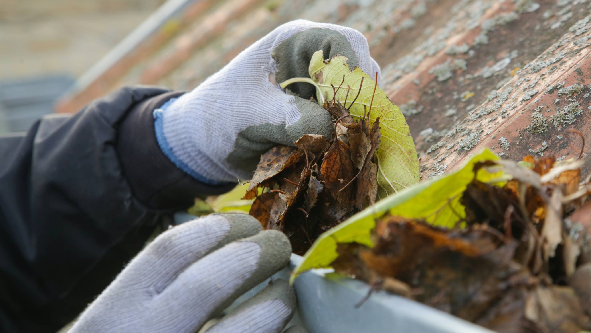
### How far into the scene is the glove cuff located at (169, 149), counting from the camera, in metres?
About 0.403 metres from the camera.

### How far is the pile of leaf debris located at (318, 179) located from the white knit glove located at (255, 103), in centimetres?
The distance is about 10.4 centimetres.

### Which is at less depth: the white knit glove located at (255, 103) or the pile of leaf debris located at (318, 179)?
Closer: the pile of leaf debris

